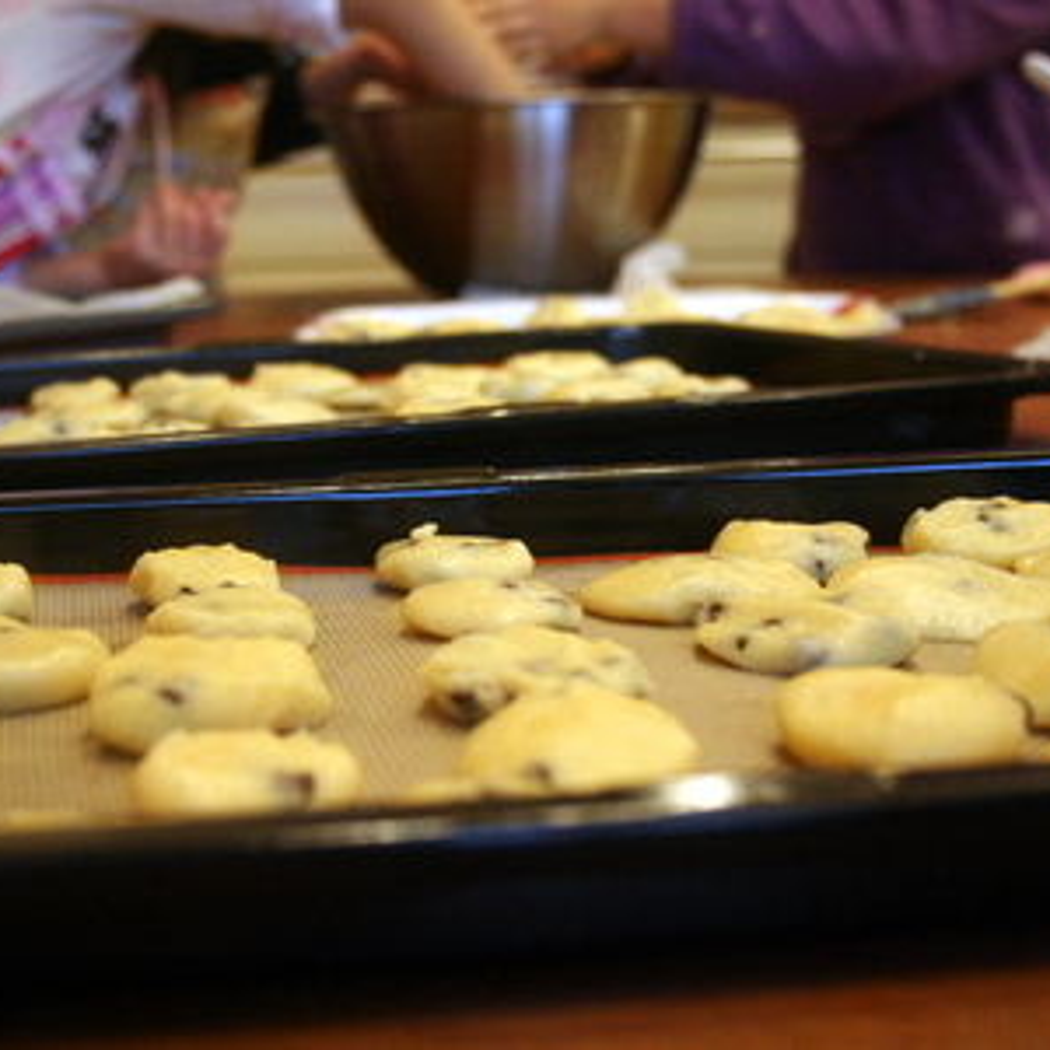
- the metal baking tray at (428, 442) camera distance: 772 millimetres.
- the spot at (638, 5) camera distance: 1513 millimetres.
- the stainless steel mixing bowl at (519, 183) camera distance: 1330 millimetres.
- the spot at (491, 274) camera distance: 1375 millimetres.
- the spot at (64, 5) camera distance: 1430 millimetres.
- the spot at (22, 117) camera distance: 1478 millimetres.
